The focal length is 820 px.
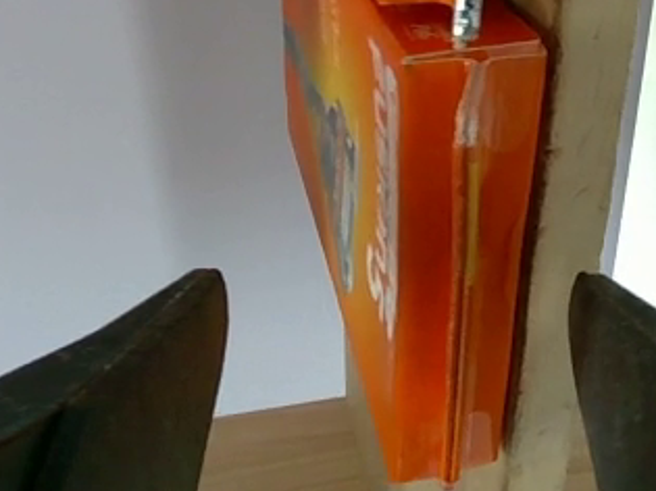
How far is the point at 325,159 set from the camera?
227mm

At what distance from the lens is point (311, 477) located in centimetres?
38.5

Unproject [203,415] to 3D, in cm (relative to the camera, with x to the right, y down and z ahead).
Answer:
(-2.0, 2.8, 14.1)

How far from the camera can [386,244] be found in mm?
155

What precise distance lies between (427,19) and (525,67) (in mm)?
19

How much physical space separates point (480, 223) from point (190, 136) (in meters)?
0.345

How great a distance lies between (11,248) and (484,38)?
1.352 ft

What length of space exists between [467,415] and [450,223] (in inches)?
1.81

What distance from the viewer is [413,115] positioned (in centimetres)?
12.9

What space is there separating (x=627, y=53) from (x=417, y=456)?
3.58 inches

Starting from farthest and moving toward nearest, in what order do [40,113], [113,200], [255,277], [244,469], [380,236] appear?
1. [255,277]
2. [113,200]
3. [40,113]
4. [244,469]
5. [380,236]

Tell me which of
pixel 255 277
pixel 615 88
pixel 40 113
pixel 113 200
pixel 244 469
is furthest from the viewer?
pixel 255 277

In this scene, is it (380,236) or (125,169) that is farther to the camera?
(125,169)

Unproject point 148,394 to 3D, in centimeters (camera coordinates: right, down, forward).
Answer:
(-2.4, 2.0, 11.3)

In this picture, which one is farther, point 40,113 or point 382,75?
point 40,113

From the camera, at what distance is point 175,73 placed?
1.459 ft

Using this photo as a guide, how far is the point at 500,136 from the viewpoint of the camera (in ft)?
0.432

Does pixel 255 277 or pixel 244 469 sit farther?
pixel 255 277

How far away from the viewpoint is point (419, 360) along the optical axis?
15.8 cm

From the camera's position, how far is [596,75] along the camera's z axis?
131 mm

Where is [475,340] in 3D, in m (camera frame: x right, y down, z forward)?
(0.028, 0.018, 0.155)

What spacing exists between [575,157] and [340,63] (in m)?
0.065

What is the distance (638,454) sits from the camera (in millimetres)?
107
